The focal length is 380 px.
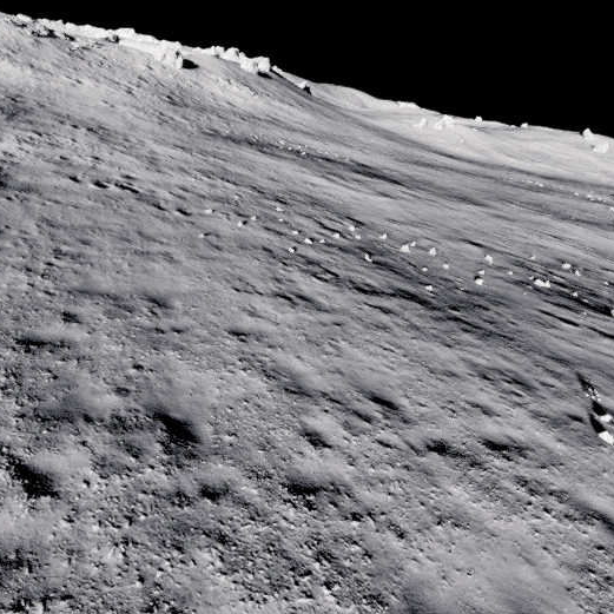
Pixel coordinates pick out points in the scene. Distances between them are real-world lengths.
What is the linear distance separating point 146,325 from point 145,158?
52.9 ft

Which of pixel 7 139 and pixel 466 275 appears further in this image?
pixel 7 139

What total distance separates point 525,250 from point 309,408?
64.2 ft

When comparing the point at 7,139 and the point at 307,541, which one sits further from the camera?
the point at 7,139

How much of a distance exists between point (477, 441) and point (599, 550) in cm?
223

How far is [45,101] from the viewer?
2792cm

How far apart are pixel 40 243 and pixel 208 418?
806 centimetres

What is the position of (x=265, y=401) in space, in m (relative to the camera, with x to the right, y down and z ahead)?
(-0.80, 1.80, 7.05)

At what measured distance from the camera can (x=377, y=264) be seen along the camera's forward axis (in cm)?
1473

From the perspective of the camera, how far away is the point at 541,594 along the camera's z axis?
16.8 feet

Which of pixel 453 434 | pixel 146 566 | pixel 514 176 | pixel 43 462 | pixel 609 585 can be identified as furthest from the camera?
pixel 514 176

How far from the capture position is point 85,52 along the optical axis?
45.3 metres

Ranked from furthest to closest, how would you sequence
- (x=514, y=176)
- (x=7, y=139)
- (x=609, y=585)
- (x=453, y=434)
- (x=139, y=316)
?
1. (x=514, y=176)
2. (x=7, y=139)
3. (x=139, y=316)
4. (x=453, y=434)
5. (x=609, y=585)

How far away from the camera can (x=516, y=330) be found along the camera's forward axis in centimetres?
1225

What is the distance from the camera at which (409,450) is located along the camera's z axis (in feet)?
22.3

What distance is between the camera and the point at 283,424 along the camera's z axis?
665 centimetres

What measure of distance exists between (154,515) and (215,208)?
13.7 m

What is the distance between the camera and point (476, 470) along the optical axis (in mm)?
6759

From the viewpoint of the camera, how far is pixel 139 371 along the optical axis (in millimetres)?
6970

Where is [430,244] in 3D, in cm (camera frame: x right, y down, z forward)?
(591, -297, 1870)

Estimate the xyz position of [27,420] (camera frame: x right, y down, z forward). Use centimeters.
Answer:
(-429, 174, 549)

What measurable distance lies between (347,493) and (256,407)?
7.13 ft

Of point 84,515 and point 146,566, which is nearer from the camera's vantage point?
point 146,566
